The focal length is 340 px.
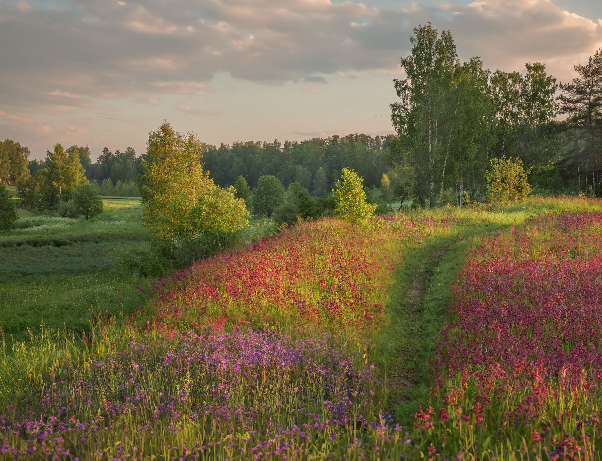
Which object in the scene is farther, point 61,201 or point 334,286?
point 61,201

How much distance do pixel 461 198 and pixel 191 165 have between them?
1059 inches

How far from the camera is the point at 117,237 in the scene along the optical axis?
1441 inches

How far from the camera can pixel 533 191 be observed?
57.8 m

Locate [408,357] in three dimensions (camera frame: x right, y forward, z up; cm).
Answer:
(208, 653, -245)

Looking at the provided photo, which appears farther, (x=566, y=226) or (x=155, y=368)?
(x=566, y=226)

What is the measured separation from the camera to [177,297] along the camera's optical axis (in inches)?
406

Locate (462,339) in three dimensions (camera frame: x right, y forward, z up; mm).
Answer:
(2931, 6141, -1975)

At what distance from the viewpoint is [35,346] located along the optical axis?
6992 millimetres

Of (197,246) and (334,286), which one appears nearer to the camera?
(334,286)

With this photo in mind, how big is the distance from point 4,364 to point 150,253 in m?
17.5

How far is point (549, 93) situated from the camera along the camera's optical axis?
119ft

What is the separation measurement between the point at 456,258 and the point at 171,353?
10931mm

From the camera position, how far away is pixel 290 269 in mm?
11352

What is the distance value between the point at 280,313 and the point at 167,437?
4732 mm

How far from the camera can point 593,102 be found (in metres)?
34.7

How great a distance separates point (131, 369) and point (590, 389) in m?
6.38

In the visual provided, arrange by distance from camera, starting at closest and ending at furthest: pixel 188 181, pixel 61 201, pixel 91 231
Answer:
1. pixel 188 181
2. pixel 91 231
3. pixel 61 201

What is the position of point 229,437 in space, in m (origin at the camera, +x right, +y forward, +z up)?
(-0.70, 3.35, -2.05)

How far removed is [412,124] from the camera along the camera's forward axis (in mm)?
31141

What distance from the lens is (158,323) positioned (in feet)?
27.9

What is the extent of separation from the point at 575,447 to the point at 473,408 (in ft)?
3.34

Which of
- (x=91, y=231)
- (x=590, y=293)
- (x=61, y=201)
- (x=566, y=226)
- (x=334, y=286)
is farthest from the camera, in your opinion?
(x=61, y=201)
